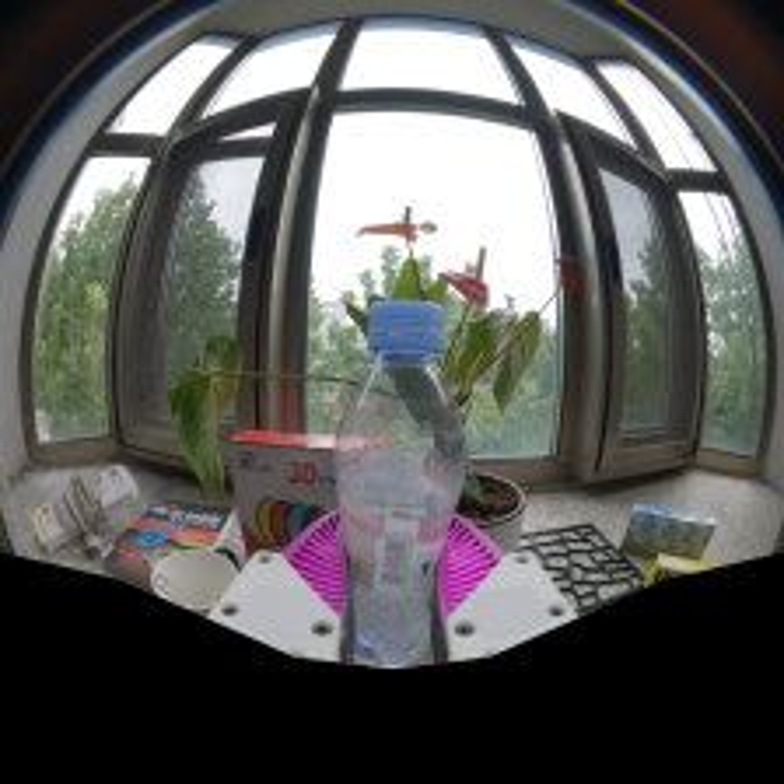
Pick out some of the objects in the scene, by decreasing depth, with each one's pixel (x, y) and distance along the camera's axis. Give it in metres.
- potted anthurium plant: [498, 348], 0.376 m
- red and white box: [285, 481], 0.358 m
- black lattice tray: [589, 572], 0.339 m
- white cup: [190, 579], 0.200 m

